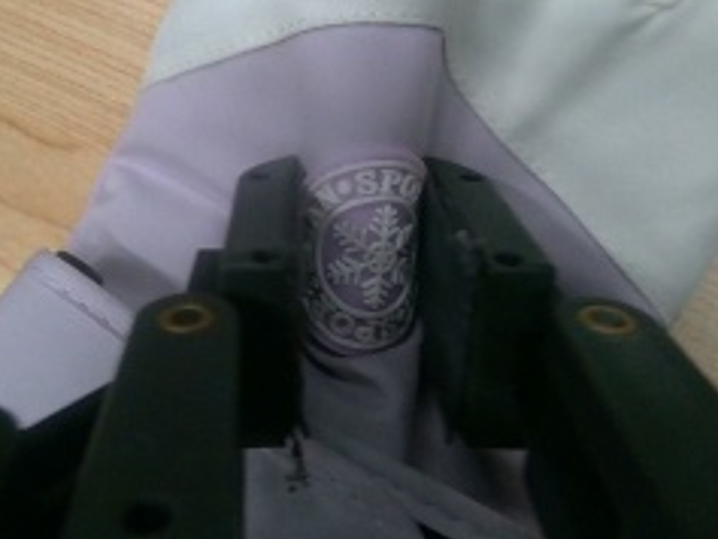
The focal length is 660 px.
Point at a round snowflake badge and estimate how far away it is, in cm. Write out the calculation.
Location: (359, 301)
Edges: (361, 353), (367, 165)
Apparent size = √((367 - 361)² + (353 - 165)²) = 188 px
Physical size ≈ 2.7 cm
Distance = focal length × physical size / apparent size = 660 × 2.7 / 188 = 9.5 cm
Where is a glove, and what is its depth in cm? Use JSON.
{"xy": [528, 1], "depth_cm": 10.7}
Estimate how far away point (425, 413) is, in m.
0.090
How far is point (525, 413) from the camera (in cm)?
7.3
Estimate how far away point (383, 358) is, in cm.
9.2
